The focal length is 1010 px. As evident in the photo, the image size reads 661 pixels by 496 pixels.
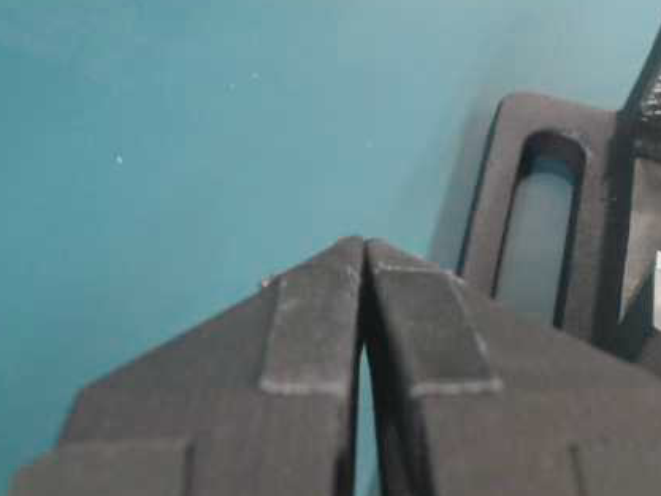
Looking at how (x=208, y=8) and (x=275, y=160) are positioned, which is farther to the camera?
(x=208, y=8)

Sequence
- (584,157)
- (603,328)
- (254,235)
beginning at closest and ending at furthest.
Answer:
(603,328)
(254,235)
(584,157)

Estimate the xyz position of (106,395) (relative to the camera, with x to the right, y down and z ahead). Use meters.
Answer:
(-0.016, 0.011, 0.074)

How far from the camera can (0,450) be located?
0.132 metres

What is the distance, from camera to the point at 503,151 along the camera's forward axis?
0.280m

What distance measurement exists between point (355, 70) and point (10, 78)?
0.099 m

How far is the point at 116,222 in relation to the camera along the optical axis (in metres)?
0.254

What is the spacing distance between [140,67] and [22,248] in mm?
70

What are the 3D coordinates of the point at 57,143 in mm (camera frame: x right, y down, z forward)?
(-73, -28, 267)

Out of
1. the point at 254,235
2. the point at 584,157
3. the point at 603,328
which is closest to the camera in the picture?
the point at 603,328

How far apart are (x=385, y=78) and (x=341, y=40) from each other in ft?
0.065

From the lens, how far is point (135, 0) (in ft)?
1.002

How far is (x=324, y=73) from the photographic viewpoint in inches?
11.59

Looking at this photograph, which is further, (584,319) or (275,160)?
(275,160)

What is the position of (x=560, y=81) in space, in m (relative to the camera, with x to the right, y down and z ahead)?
(0.070, -0.050, 0.305)

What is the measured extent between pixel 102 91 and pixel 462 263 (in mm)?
111

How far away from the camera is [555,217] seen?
0.931ft

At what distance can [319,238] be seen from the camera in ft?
0.845

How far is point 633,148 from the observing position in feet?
0.866

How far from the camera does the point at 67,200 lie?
256mm

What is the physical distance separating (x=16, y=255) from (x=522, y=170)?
0.142 meters

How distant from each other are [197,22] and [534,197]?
0.371 ft
